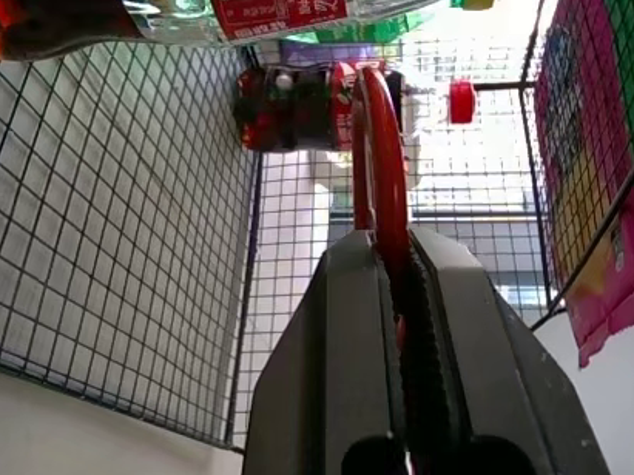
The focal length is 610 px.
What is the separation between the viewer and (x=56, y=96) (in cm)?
20.8

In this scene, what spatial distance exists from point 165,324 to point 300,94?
17.1 centimetres

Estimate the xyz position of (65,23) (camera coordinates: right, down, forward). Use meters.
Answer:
(-0.061, -0.052, 0.146)

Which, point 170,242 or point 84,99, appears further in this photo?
point 170,242

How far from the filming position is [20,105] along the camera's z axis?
0.624 feet

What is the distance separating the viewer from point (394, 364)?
0.216 ft

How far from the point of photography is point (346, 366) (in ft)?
0.21

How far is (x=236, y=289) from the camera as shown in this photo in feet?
1.31

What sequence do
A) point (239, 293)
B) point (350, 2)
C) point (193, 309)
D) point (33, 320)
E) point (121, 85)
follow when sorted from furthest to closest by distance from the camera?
point (239, 293) → point (193, 309) → point (121, 85) → point (33, 320) → point (350, 2)

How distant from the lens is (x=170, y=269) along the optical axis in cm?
29.9

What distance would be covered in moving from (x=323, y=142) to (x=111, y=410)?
20.7 cm

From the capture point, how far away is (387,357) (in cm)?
6.6

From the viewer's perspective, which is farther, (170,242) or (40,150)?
(170,242)

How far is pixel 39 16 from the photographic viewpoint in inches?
5.67

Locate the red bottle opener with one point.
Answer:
(380, 151)

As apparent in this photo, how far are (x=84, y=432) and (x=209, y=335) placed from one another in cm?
12.6

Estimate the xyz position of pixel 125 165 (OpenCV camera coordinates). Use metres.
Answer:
(-0.079, -0.030, 0.255)
